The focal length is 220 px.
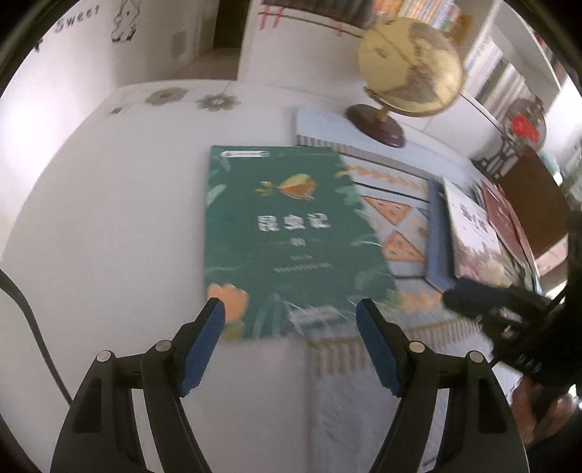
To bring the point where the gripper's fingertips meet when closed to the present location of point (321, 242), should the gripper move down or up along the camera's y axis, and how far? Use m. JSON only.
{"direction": "up", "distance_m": 0.035}

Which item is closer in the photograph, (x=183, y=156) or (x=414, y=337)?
(x=414, y=337)

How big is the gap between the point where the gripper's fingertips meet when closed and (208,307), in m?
0.05

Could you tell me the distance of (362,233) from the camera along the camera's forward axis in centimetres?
21.9

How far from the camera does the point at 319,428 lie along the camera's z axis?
5.13 inches

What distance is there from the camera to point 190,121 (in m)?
0.28

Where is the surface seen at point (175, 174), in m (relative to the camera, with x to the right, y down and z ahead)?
(-0.129, -0.078, 0.224)

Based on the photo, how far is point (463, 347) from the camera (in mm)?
192

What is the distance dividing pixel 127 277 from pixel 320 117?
381 millimetres

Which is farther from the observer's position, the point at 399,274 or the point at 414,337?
the point at 399,274

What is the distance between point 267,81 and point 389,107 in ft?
0.86

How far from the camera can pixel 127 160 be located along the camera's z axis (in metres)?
0.22

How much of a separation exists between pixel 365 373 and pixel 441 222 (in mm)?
252

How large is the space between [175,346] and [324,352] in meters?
0.13

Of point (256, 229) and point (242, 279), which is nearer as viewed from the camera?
point (242, 279)

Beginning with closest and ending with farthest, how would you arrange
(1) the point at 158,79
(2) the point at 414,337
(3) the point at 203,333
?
(3) the point at 203,333
(2) the point at 414,337
(1) the point at 158,79

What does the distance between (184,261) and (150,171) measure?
0.13 metres

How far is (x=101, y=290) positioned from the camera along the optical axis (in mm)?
143

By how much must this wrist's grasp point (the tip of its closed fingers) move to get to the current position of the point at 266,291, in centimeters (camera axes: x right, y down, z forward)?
(-1.7, 0.4, 4.7)

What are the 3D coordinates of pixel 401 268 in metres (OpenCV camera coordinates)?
(0.126, 0.029, 0.227)

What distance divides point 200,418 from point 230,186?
218 millimetres

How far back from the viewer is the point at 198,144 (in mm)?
256

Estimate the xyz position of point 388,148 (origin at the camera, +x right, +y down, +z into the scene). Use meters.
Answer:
(0.185, -0.174, 0.360)

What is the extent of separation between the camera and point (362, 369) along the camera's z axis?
16.3 cm

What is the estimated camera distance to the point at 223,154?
0.25 metres

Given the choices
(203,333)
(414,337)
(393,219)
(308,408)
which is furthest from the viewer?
(393,219)

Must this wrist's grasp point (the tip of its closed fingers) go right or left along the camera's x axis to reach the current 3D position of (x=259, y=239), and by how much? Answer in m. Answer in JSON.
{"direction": "left", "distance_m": 0.025}
